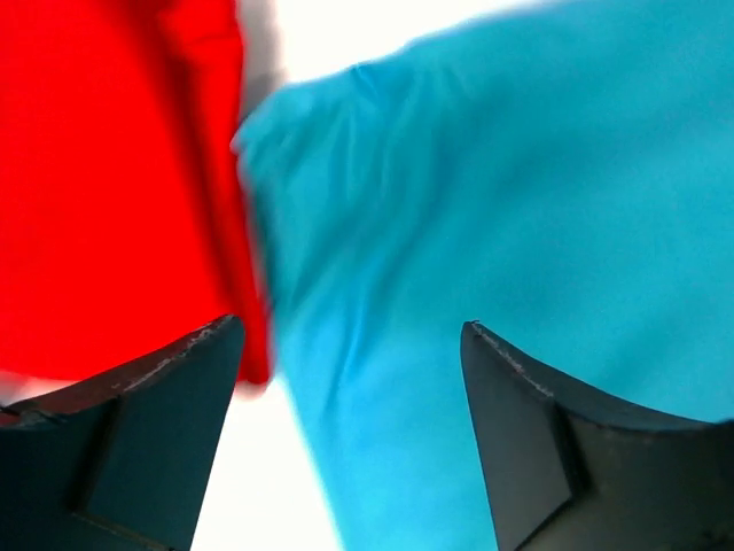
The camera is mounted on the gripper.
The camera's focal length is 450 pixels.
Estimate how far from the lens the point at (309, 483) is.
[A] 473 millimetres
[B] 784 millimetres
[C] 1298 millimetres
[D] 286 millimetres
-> D
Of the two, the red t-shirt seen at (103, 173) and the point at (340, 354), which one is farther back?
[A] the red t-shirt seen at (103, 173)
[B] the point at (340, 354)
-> B
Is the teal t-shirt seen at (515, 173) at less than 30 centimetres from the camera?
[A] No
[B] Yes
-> B
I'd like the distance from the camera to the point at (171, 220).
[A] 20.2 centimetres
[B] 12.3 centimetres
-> A
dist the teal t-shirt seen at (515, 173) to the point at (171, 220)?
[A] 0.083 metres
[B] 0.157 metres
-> B
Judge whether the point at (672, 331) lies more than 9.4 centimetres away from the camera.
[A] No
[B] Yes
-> B
